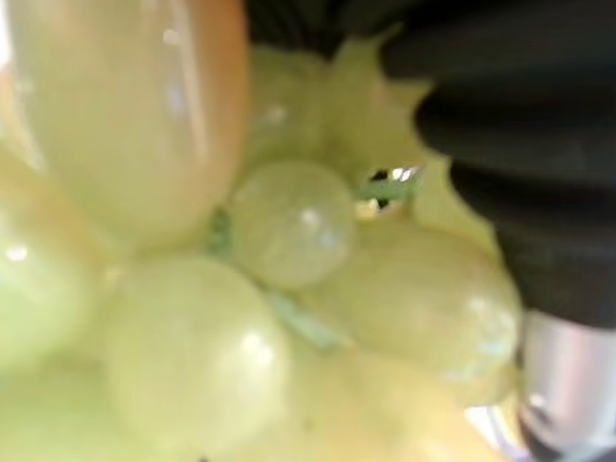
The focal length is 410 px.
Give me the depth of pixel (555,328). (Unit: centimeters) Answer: 6.6
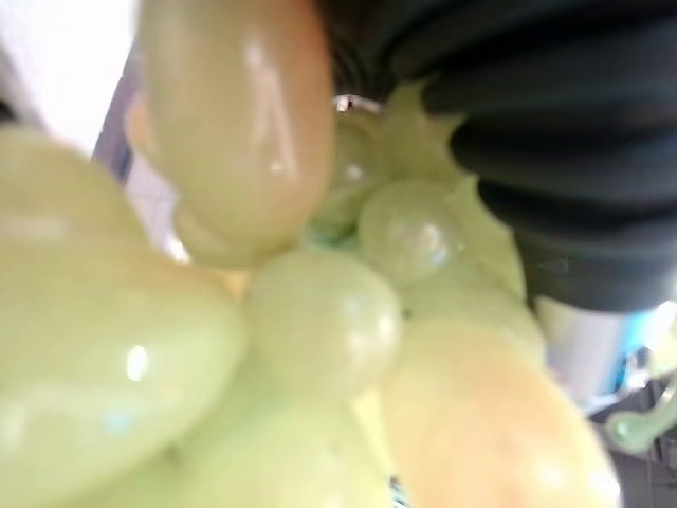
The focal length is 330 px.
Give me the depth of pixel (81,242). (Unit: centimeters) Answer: 5.0
